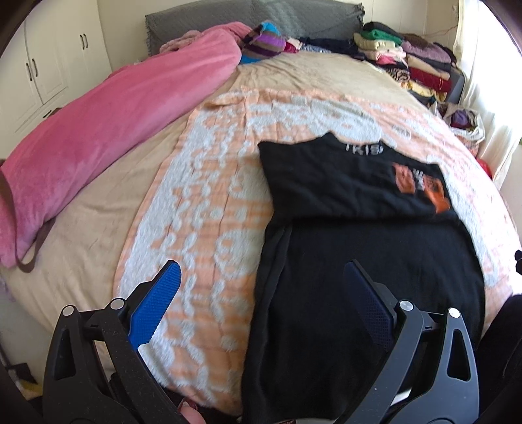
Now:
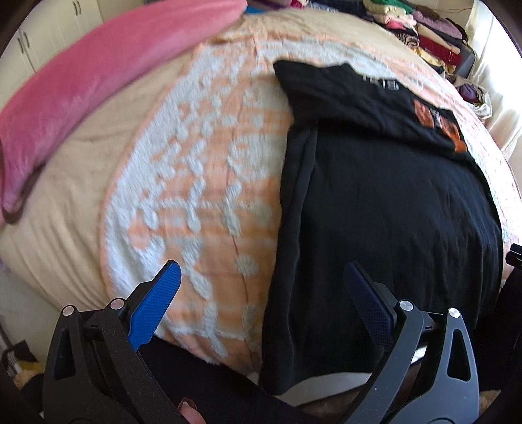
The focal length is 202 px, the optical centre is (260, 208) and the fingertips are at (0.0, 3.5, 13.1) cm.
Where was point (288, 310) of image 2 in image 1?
[258, 376]
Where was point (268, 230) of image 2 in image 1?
[245, 318]
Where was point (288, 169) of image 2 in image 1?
[261, 271]
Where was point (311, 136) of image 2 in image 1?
[285, 234]
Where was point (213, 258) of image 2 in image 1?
[204, 336]
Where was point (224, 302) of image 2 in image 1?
[213, 366]
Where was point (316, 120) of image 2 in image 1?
[290, 219]
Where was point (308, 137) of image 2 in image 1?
[282, 236]
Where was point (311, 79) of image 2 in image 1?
[291, 166]
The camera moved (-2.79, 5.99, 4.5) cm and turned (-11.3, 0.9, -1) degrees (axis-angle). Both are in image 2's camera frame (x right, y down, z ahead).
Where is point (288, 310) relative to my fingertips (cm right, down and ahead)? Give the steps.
Match in image 1: (258, 376)
Lens distortion: too large to triangulate
Depth by eye ≈ 13.4 cm
Right of the camera ≈ 2.1 cm
Down from the camera ≈ 7.5 cm
From the fingertips = (right, down, depth) − fingertips = (2.1, 7.5, 13.4) − (0.0, 3.5, 13.1) = (2.1, 4.0, 0.3) cm
Between the fingers? no
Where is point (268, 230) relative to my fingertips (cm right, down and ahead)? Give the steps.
Match in image 1: (245, 318)
Lens distortion: too large to triangulate
Depth by eye ≈ 16.8 cm
Right of the camera = (x − centre x) × depth ÷ focal length = (268 − 260) × 16.8 ÷ 202 = 0.7 cm
Down from the camera = (y − centre y) × depth ÷ focal length = (230 − 208) × 16.8 ÷ 202 = 1.8 cm
From the fingertips = (right, down, depth) − fingertips = (0.7, 1.8, 16.8) − (0.0, 3.5, 13.1) = (0.7, -1.7, 3.7) cm
Between the fingers? no
